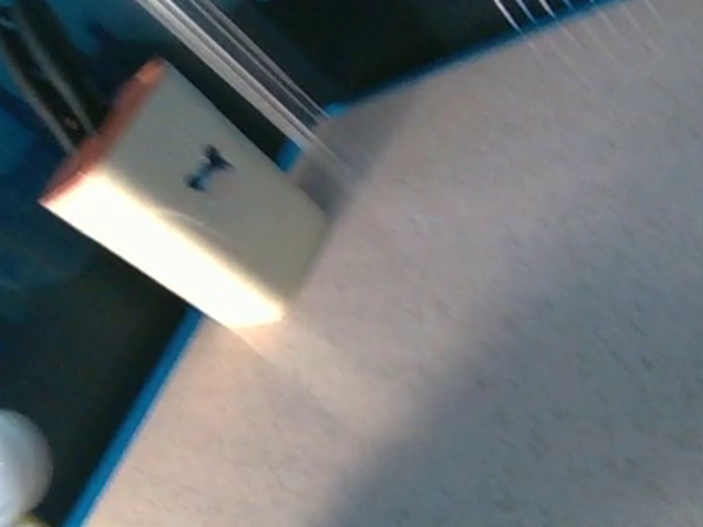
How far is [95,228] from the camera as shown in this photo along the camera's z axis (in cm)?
61.4

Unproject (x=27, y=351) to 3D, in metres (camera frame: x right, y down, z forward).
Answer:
(-0.325, 0.088, 0.720)

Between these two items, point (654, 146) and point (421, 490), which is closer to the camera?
point (421, 490)

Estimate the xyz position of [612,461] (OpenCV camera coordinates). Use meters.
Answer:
(0.116, 0.089, 0.332)

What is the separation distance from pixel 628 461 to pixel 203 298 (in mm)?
431

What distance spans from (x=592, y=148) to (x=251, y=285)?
0.959 feet

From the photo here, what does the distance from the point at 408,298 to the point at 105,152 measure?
252mm

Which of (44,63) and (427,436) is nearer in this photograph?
(427,436)

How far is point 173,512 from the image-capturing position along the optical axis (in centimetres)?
57.3

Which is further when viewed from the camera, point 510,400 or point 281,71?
point 281,71

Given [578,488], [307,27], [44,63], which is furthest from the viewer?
[307,27]

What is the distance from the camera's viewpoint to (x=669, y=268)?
0.379 meters

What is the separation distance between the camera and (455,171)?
58.6 cm

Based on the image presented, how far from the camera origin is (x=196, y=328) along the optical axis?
30.15 inches

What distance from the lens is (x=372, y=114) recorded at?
2.548 feet

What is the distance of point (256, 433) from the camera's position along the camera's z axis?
1.832ft

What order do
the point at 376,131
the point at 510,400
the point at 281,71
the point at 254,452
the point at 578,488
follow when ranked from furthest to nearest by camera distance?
the point at 281,71 → the point at 376,131 → the point at 254,452 → the point at 510,400 → the point at 578,488

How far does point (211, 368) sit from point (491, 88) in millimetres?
348

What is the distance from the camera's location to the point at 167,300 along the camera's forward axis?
0.819 meters

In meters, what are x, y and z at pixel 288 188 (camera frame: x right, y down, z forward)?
(-0.056, -0.065, 0.658)

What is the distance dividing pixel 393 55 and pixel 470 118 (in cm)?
19.5

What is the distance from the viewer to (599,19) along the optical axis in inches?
22.60

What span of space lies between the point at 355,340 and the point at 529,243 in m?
0.146
